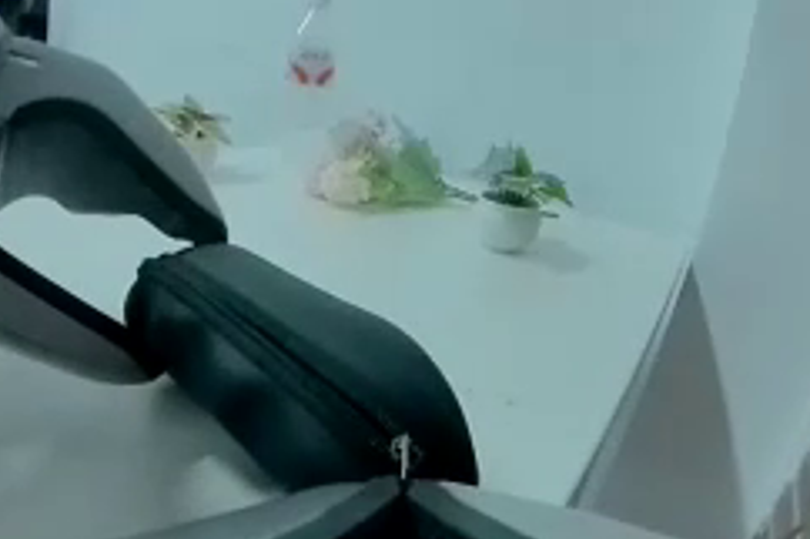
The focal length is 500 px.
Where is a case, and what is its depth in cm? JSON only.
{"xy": [286, 349], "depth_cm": 14.4}
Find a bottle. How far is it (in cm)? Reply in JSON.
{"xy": [316, 45], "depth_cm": 61.3}
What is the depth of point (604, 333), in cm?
31.1
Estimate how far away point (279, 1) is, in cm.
99.5
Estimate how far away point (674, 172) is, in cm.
62.8
